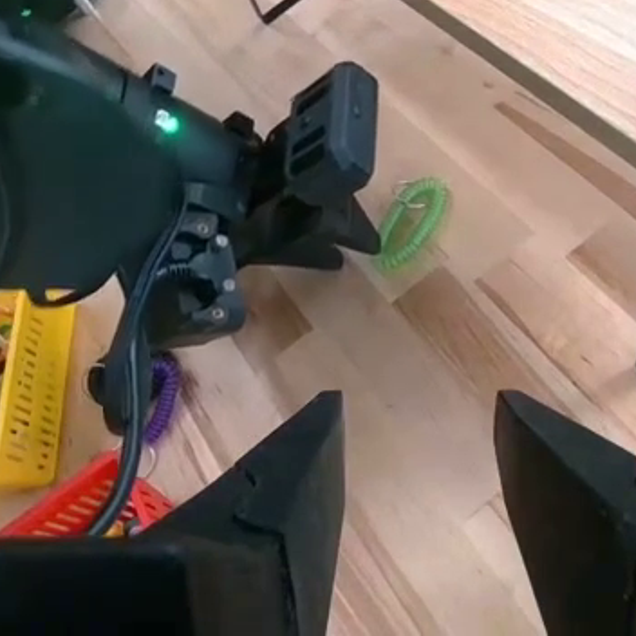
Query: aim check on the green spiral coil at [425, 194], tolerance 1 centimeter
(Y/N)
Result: N
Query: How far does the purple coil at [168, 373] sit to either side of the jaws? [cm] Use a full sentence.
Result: The lateral move that lines the hand up with the purple coil at [168, 373] is 13.3 centimeters to the left.
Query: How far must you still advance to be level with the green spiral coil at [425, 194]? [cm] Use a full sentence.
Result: For the fingertips to be even with the green spiral coil at [425, 194], the arm must advance 27.2 centimeters.
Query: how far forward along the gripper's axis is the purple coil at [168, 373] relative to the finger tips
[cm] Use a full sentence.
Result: Along the gripper's pointing direction, the purple coil at [168, 373] lies ahead of the fingertips by 21.6 centimeters.
